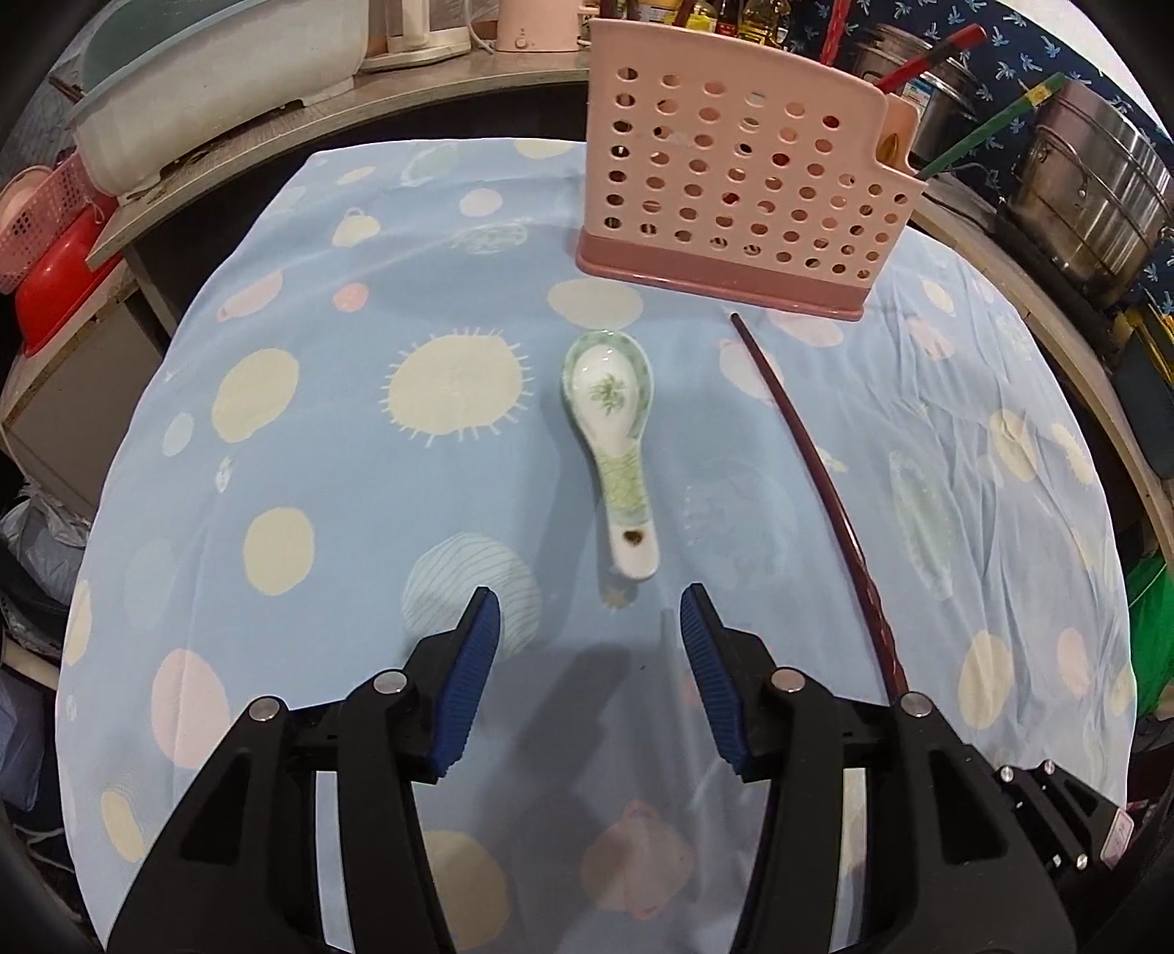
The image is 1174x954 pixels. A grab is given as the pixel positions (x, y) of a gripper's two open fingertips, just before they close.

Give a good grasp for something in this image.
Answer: [[572, 470], [662, 467]]

